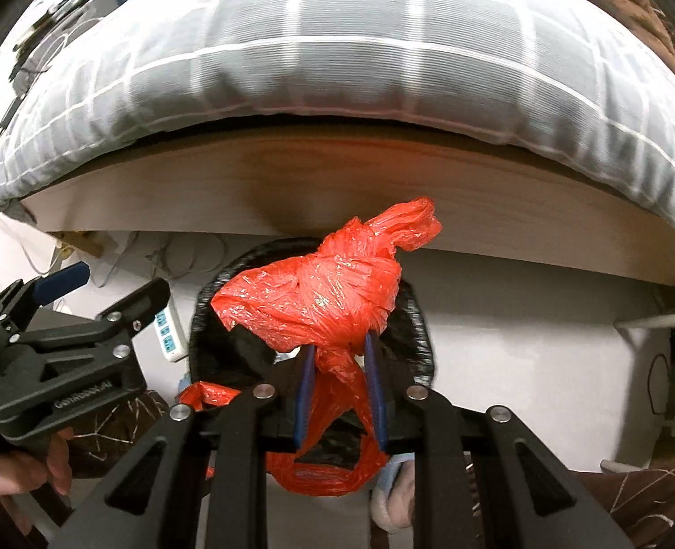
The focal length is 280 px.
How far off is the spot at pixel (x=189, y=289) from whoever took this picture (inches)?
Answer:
Estimated at 23.2 in.
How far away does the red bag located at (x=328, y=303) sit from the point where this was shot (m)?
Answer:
I'd estimate 0.113 m.
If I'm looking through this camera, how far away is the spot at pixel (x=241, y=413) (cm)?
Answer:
It's about 6.6 cm away.
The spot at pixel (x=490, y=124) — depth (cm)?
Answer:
About 9.7 cm from the camera.
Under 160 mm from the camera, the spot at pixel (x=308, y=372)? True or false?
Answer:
true
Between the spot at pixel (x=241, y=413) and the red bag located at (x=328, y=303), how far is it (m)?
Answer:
~0.058 m
